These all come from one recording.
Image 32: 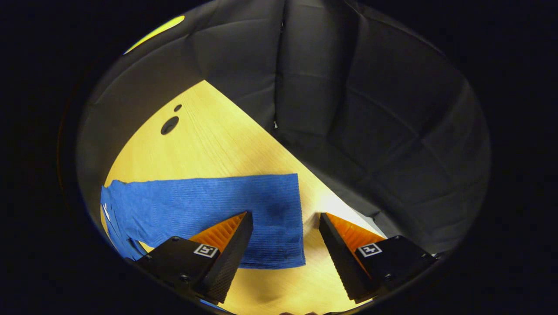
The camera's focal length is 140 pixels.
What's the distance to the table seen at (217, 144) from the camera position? 6.9 inches.
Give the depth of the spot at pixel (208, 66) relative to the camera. 10.7 inches.
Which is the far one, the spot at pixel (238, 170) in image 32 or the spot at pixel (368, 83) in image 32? The spot at pixel (368, 83) in image 32.
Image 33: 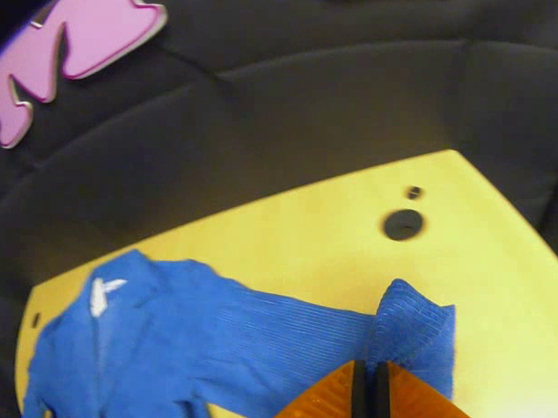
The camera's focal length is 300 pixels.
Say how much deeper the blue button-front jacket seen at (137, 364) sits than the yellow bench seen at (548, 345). 5.9 inches.
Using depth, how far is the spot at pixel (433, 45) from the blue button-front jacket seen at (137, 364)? 23.2 inches.
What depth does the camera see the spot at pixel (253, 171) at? 17.0 inches.
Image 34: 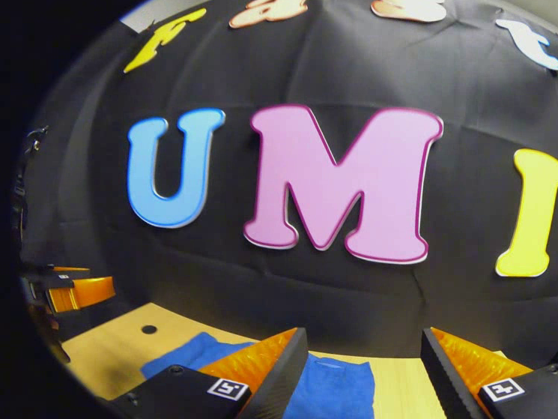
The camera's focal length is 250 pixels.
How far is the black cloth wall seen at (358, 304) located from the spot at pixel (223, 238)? 12.6 inches.
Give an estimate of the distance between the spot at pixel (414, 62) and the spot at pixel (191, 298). 32.1 inches.
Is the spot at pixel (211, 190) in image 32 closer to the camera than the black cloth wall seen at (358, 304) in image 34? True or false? True.
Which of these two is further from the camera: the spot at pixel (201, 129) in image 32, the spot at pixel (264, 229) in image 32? The spot at pixel (201, 129) in image 32.
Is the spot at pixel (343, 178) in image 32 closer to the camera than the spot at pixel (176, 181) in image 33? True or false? False.
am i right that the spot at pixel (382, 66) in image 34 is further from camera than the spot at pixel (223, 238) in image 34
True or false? False.
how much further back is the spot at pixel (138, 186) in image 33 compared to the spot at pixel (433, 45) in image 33 5.7 inches.
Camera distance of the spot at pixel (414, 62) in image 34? 13.4 inches.
